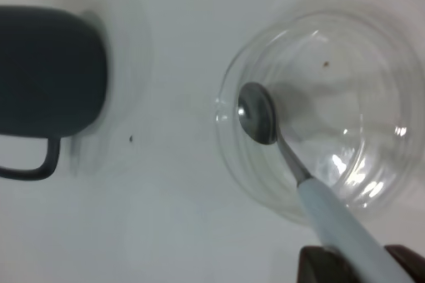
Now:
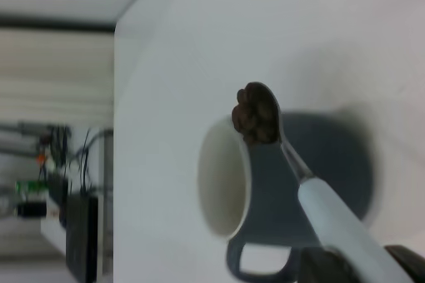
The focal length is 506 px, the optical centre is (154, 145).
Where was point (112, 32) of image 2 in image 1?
out of view
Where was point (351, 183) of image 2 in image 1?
[86, 72]
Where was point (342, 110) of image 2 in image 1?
[88, 14]
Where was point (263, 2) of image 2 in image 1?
out of view
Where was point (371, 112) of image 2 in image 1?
[106, 11]
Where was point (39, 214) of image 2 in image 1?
out of view
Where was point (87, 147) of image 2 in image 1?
out of view
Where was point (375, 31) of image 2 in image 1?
out of view
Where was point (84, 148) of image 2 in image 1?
out of view
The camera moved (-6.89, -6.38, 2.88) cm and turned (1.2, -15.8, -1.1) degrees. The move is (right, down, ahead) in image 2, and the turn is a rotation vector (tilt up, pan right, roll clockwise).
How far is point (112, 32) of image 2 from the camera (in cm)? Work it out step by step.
Same point in image 1: out of view, so can't triangulate
Depth ~ 91.5 cm
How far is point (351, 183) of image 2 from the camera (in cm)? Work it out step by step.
Same point in image 1: (86, 72)
Lens distortion: small
Without the rotation = (86, 72) rotated by (-1.2, 15.8, 1.1) degrees = (228, 83)
Disparity in x = 228 - 351 = -123 px
Pixels from centre = 228 - 154 = 74 px
Depth = (focal length * move right - pixels from centre * move ahead) / disparity = (506 * (-6.89) - 74 * 2.88) / (-123) = (-3486.34 - 213.12) / (-123) = -3699.46 / (-123) = 30.1 cm
